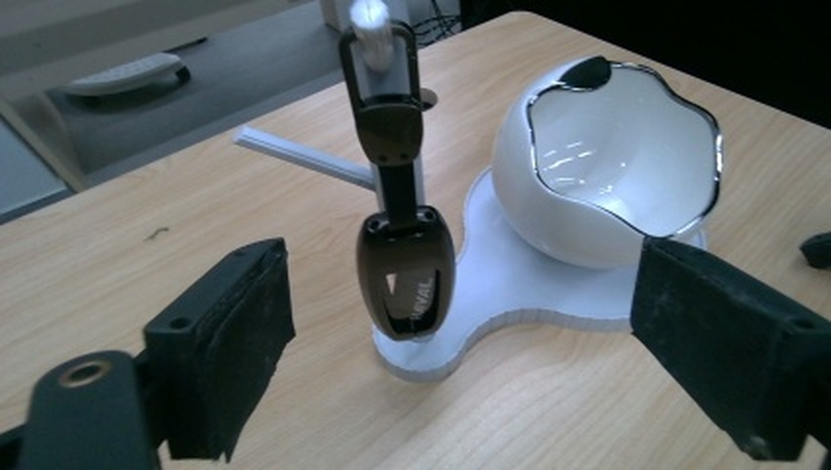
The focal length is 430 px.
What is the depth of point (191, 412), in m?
0.065
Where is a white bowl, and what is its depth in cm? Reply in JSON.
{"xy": [606, 147], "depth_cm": 30.4}
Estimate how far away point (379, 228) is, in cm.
15.9
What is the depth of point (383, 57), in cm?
11.3
